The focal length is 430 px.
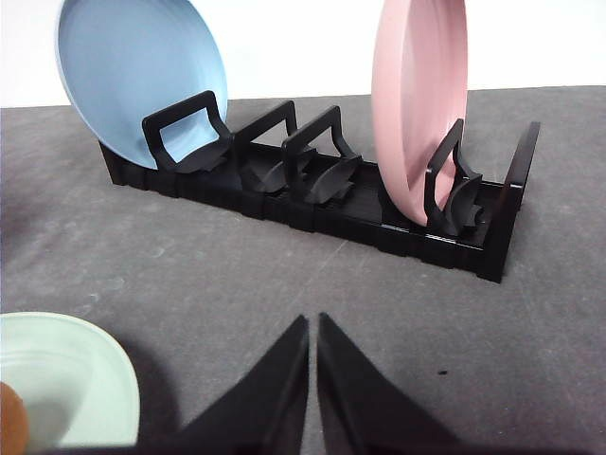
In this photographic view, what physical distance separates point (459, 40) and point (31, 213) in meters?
0.438

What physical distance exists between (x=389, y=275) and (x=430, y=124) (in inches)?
6.18

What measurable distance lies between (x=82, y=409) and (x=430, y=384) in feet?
0.627

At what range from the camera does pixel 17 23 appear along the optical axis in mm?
668

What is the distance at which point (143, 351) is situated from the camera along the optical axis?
0.892 ft

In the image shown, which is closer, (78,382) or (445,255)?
(78,382)

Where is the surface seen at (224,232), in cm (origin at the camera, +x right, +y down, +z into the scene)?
(-7.7, 0.6, 38.0)

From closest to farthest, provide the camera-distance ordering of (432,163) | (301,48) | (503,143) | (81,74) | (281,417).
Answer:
(281,417) < (432,163) < (81,74) < (503,143) < (301,48)

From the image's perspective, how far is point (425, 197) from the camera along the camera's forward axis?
0.315 m

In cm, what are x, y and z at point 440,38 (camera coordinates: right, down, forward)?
(11.1, -16.1, 37.0)

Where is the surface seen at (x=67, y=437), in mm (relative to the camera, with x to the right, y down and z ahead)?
(-126, 109, 221)

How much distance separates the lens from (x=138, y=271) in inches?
13.38

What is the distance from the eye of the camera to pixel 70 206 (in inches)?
17.12

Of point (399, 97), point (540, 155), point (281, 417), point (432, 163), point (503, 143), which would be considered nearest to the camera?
point (281, 417)

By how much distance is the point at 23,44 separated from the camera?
686 mm

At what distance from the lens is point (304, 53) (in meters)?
0.670

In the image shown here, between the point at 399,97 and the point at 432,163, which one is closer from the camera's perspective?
the point at 399,97

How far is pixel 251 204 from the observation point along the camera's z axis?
1.287 feet

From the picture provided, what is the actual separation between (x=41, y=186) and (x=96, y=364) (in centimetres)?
31.1

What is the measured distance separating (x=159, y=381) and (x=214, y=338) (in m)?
0.041

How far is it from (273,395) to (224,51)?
68.0 cm

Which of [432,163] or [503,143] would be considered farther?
[503,143]

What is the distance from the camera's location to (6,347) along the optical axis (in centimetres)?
26.2
